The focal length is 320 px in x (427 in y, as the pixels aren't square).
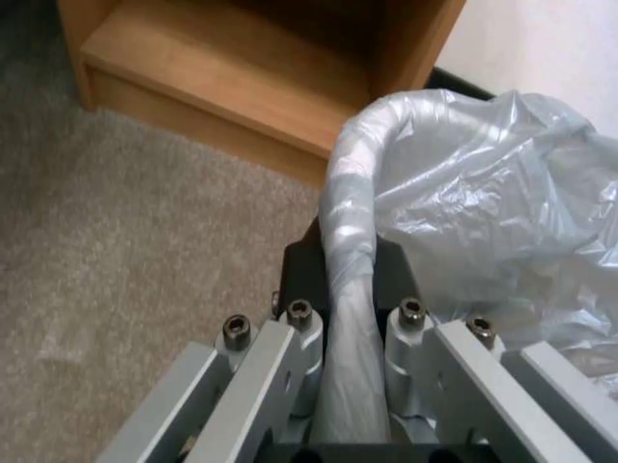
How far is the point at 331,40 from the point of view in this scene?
53.8cm

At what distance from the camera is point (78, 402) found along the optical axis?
27.3 cm

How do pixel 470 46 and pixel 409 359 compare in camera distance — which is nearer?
pixel 409 359

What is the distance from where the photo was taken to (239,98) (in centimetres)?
41.5

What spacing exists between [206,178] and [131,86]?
125 mm

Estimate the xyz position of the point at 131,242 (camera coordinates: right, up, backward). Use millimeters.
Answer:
(-202, -9, -353)

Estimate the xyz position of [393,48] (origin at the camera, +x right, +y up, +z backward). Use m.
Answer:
(0.113, 0.185, -0.422)

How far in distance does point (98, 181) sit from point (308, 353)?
1.259 feet

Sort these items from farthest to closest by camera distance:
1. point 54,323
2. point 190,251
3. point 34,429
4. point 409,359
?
point 190,251 > point 54,323 > point 34,429 > point 409,359

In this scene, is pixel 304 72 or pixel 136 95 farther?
pixel 304 72

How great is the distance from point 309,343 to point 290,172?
1.232 ft

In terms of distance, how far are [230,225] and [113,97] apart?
19.9 centimetres

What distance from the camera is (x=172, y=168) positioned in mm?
411

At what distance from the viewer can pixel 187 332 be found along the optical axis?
0.33 meters

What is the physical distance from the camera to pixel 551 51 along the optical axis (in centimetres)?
62.7

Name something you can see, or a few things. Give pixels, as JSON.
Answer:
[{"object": "crinkly garbage bag", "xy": [496, 212]}]

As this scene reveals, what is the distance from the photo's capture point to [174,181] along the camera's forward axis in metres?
0.40

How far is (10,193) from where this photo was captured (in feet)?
1.11
